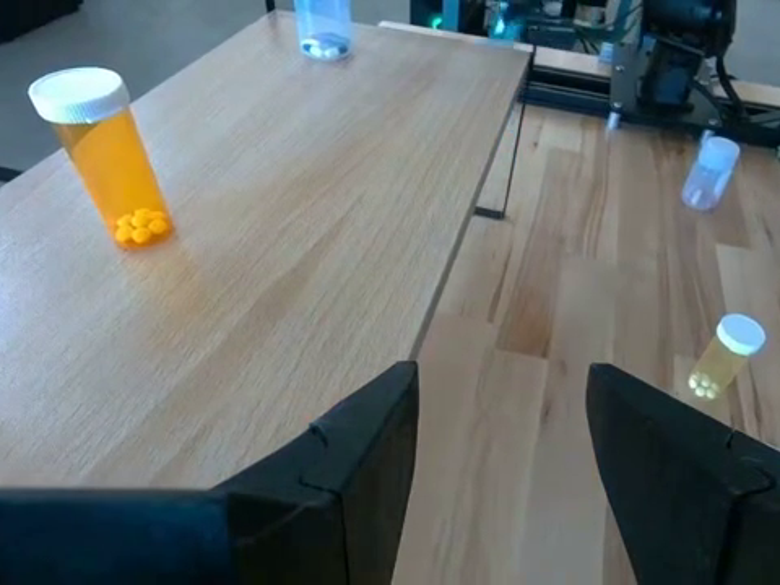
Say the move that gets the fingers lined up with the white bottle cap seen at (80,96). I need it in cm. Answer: Left by 13.3 centimetres / up by 5.9 centimetres.
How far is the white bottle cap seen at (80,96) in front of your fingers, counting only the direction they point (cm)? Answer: About 8.0 centimetres.
